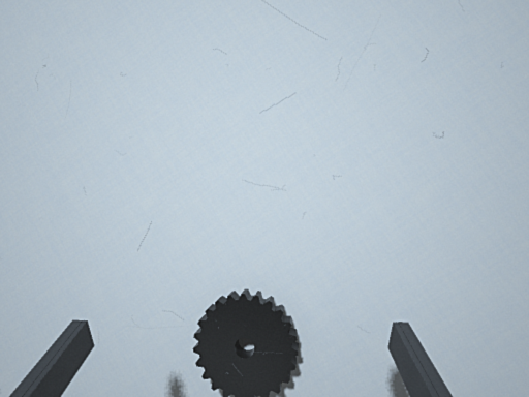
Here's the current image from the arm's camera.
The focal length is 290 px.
### Quick one: lateral offset from the jaws to the surface at (449, 82) in millimetres?
101 millimeters right

### Does the extended centerline of the gripper come within 20 millimeters of the gear at (238, 361)? (yes/no)
no

### Measure the gap from the fingertips to the surface at (63, 160). (in millimetres)
about 146 millimeters

